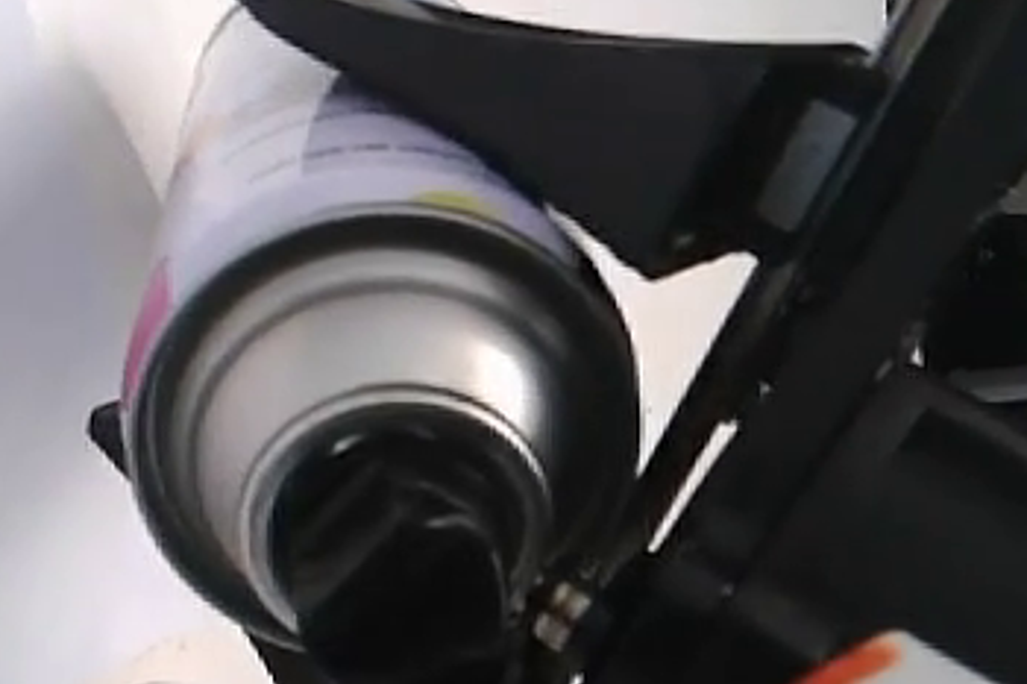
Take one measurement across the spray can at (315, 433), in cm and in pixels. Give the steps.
Physical size ~ 5.3 cm
Endpoints: (212, 599), (484, 163)
Size in the image = sqrt((484 - 212)**2 + (599 - 163)**2) = 514 px
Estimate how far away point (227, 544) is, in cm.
14.5
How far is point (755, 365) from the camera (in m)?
0.159
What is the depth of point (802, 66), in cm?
14.7
